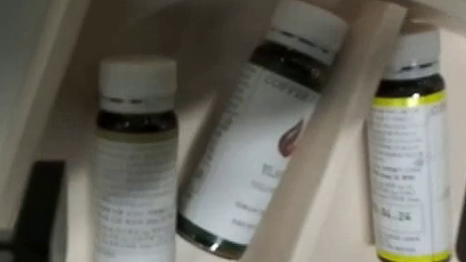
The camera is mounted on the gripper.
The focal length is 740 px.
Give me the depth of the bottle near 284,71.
21.0 cm
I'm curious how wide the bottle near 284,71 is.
2.3 cm
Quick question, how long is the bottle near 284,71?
7.6 cm
